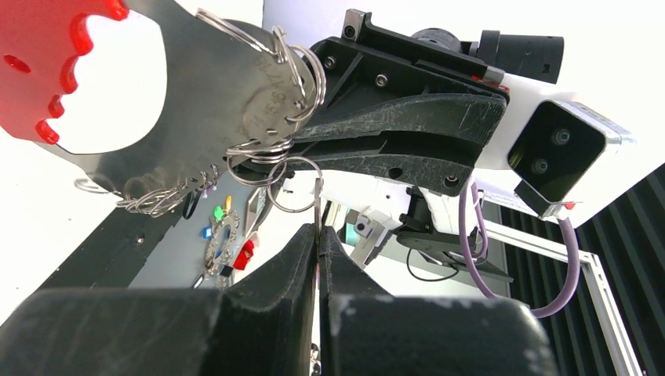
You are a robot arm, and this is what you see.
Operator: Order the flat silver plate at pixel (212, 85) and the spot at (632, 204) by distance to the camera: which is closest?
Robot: The flat silver plate at pixel (212, 85) is the nearer one.
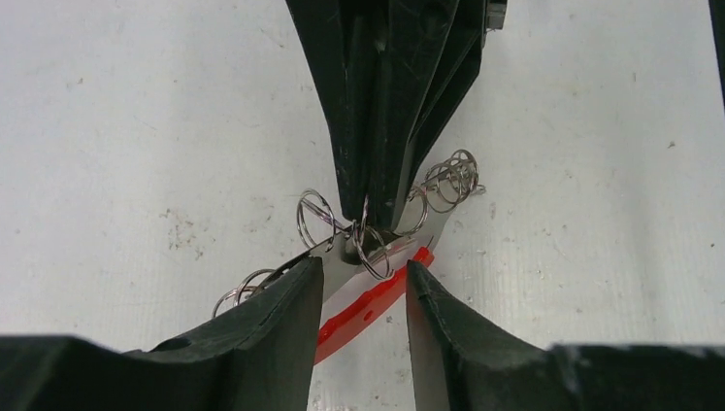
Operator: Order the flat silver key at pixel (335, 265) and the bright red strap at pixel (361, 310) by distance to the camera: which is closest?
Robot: The flat silver key is the nearer one.
